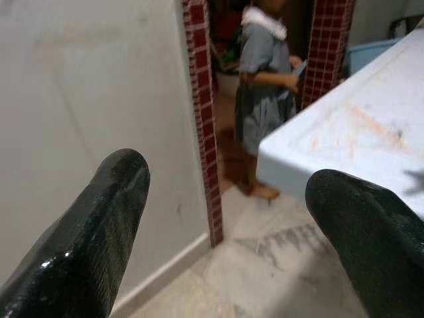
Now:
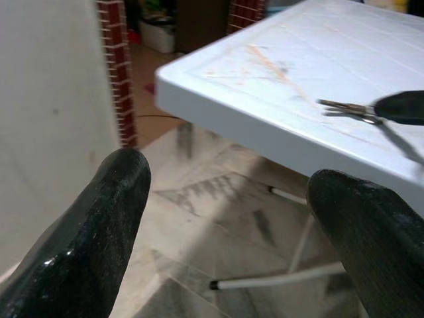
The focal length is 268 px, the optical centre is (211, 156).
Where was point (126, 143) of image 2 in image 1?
[210, 193]
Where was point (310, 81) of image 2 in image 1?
out of view
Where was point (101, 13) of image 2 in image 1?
[193, 80]
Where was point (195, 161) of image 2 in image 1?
[276, 207]
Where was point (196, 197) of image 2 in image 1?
[278, 248]
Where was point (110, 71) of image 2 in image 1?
[198, 128]
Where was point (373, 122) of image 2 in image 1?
out of view
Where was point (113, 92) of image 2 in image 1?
[201, 146]
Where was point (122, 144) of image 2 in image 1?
[207, 194]
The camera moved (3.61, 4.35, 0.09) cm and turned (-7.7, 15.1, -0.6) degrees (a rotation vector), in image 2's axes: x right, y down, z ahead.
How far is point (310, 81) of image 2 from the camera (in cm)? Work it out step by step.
In image 1: out of view, so can't triangulate
Estimated depth ~ 32.8 cm
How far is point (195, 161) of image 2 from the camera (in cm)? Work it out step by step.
In image 1: (276, 207)
Lens distortion: small
Without the rotation = (276, 207) rotated by (7.7, -15.1, 0.6) degrees = (203, 170)
Parallax in y = 170 - 161 = 9 px, too small to triangulate
Estimated depth ~ 119.8 cm
